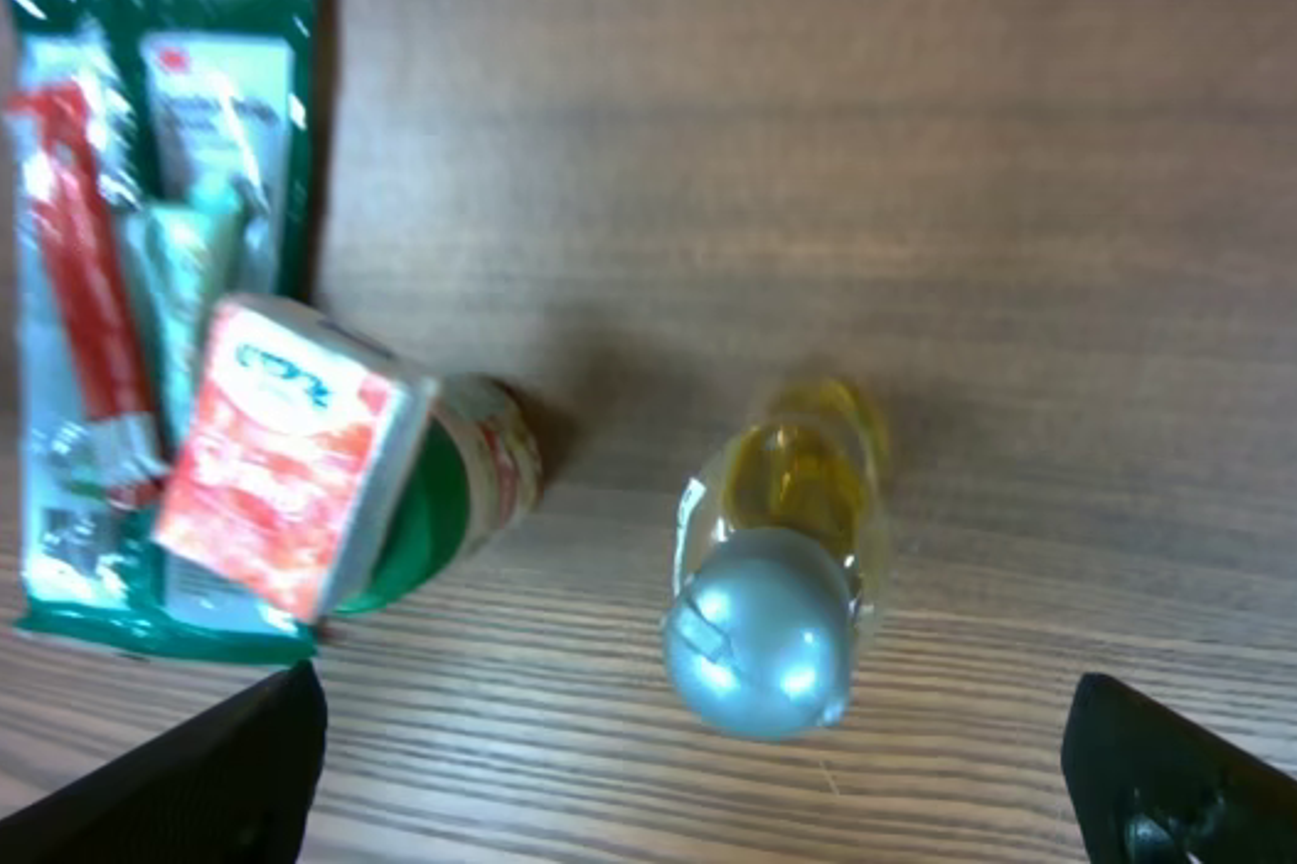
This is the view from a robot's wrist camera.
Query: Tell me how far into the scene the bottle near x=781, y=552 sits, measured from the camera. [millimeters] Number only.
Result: 134
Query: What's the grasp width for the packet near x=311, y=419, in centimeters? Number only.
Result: 6
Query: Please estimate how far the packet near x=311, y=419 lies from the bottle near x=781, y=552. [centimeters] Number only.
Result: 13
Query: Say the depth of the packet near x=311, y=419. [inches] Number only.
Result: 8
